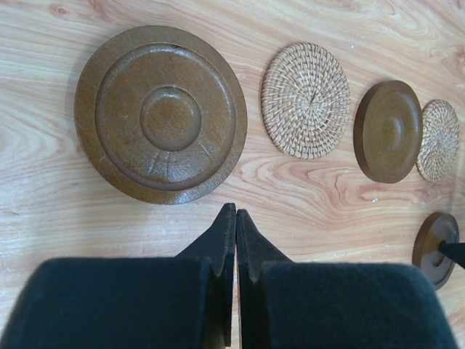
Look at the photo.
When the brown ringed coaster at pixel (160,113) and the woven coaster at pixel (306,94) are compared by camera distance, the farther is the woven coaster.
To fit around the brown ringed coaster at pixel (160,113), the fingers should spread 11cm.
